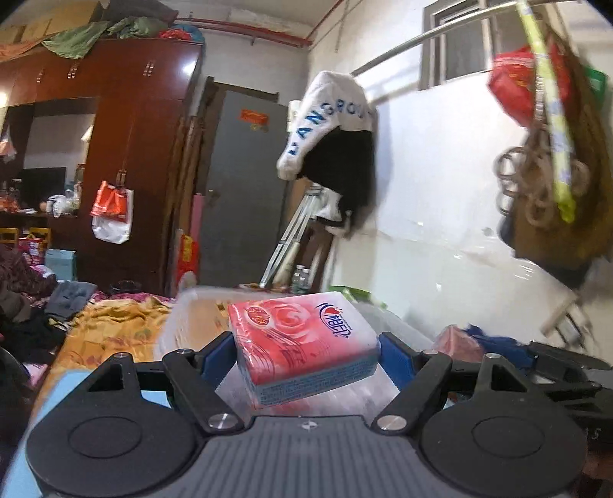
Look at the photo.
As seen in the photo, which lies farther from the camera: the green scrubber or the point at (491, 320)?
I don't see a green scrubber.
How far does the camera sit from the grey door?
Roughly 2.5 m.
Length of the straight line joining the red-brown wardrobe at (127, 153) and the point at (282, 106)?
Roughly 1.5 m.
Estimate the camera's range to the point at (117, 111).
Roughly 1.6 m.
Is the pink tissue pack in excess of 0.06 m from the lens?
Yes.
